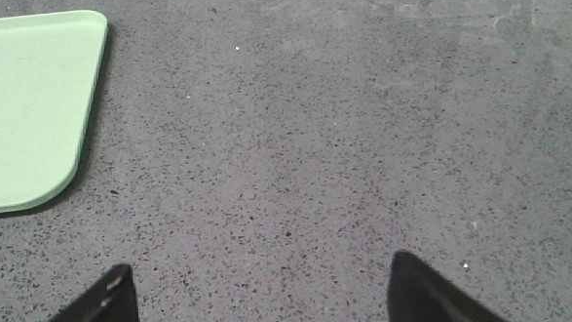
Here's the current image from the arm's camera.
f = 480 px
The gap between the jaw tips and the light-green tray at (x=6, y=106) is about 367mm.
